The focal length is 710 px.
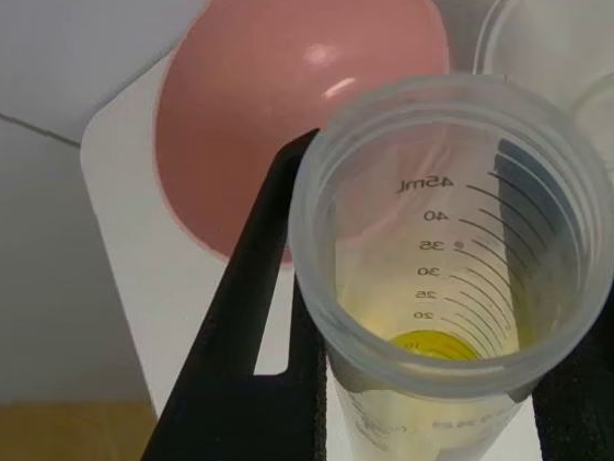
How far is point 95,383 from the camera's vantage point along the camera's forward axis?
0.922 meters

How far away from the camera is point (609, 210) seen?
8.0cm

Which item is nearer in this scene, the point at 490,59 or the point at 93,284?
the point at 490,59

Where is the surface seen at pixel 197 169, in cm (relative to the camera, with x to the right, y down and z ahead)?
(-5.3, -3.0, 34.8)

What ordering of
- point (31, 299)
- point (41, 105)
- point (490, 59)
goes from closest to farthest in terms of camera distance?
point (490, 59)
point (41, 105)
point (31, 299)

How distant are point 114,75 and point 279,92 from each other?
13.7cm

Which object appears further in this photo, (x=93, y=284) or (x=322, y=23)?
(x=93, y=284)

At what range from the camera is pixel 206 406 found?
7.8 cm

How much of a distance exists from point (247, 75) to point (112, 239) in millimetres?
150

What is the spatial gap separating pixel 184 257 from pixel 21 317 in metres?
0.333

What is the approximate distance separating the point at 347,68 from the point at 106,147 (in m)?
0.186

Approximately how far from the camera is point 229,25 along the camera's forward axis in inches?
13.67

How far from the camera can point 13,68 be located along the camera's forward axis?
413 millimetres

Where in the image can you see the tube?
(455, 232)

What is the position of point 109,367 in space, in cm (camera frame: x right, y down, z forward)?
(-23.8, 16.5, 89.1)

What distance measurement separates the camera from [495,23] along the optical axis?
23.2cm

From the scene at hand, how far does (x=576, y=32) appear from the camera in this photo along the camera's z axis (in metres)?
0.266

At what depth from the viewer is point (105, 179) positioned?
0.462m
